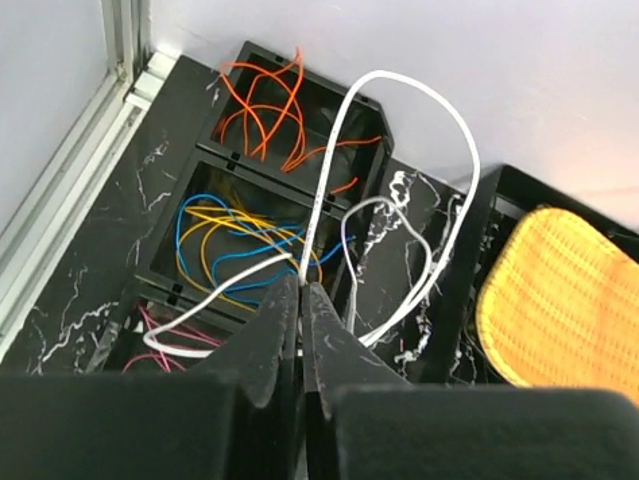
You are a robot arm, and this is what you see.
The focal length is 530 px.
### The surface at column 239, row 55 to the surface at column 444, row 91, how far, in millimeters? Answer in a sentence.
Measured in 3D, the distance from the surface at column 239, row 55 to the surface at column 444, row 91 is 187 millimeters.

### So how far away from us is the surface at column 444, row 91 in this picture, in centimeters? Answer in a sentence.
Along the camera's viewing axis, the surface at column 444, row 91 is 46.7 centimeters out.

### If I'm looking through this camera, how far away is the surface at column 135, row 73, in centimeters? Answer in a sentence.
The camera sees the surface at column 135, row 73 at a depth of 54.4 centimeters.

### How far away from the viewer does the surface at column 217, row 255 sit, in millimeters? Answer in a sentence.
Seen from the camera, the surface at column 217, row 255 lies at a depth of 491 millimeters.

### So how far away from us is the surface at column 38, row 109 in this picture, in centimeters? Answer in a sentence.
The surface at column 38, row 109 has a depth from the camera of 43.6 centimeters.

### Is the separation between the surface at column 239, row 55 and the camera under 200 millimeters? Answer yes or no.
no

